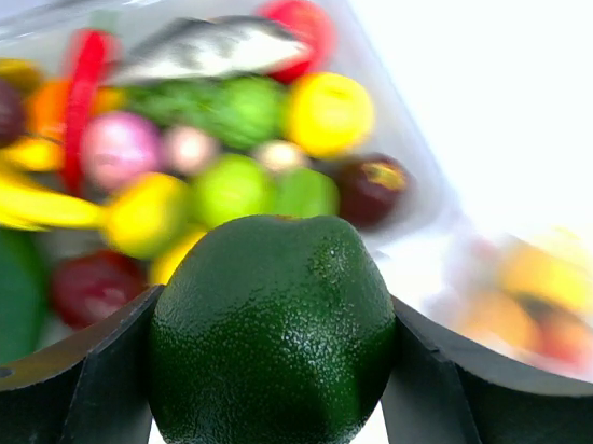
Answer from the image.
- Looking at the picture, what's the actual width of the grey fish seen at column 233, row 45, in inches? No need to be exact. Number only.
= 2
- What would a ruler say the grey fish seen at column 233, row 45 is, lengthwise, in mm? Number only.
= 151
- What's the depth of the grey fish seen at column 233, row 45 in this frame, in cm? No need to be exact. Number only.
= 36
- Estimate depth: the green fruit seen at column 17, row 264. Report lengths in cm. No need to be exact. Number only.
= 35
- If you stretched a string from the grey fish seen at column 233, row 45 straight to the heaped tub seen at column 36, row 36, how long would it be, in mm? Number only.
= 175
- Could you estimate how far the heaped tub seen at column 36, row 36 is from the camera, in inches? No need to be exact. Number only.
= 14
